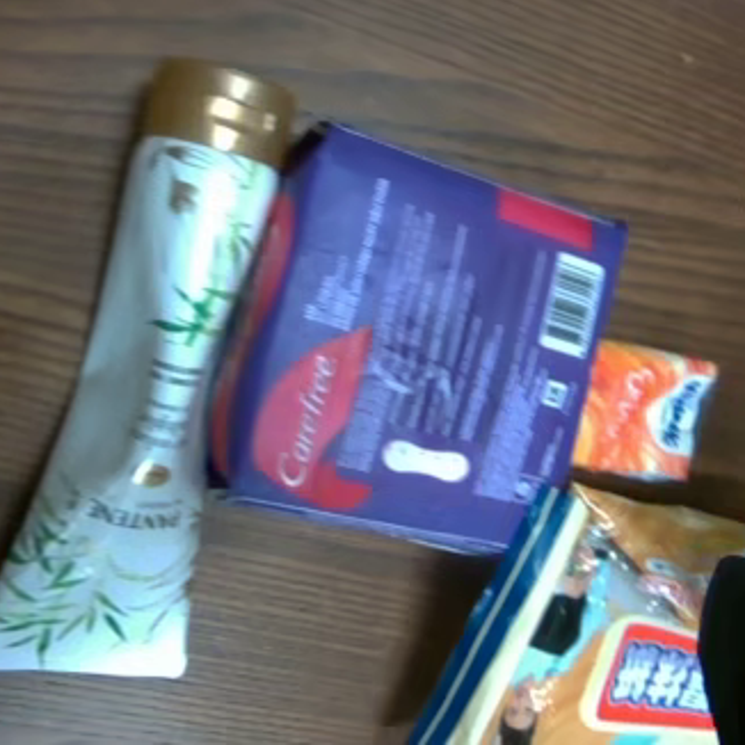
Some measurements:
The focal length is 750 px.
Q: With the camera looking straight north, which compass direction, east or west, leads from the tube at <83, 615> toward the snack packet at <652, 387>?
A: east
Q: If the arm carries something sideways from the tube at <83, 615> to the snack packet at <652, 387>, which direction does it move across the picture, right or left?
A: right
